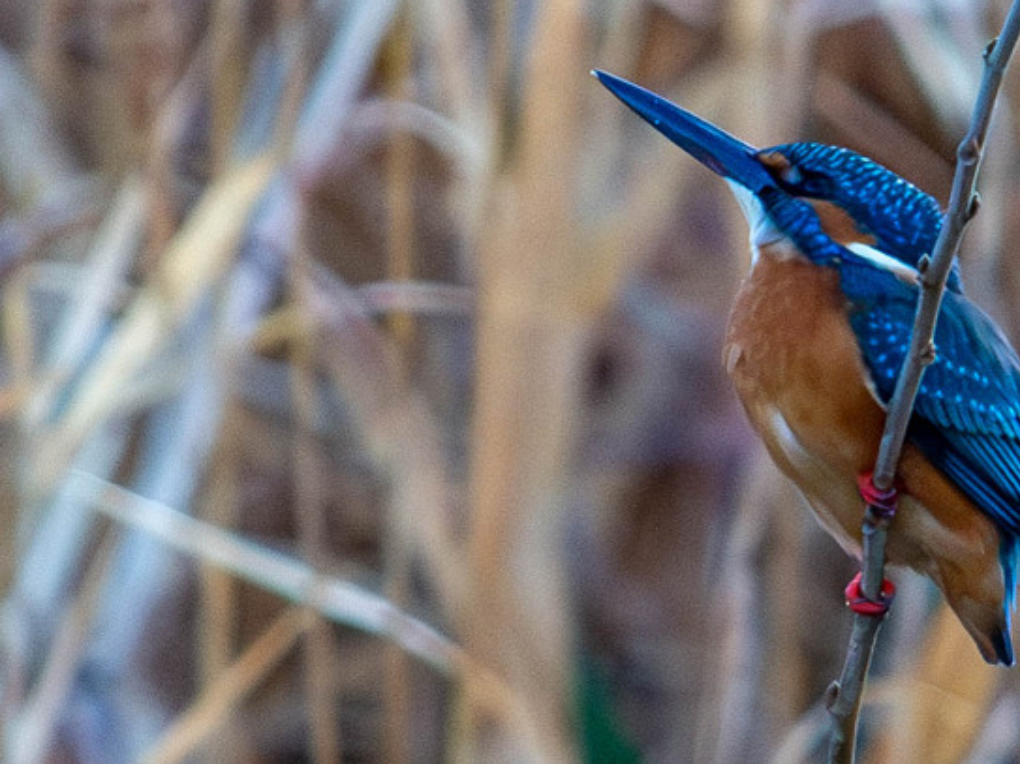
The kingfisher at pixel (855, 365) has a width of 0.049 metres.
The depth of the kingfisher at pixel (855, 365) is 0.603 metres.
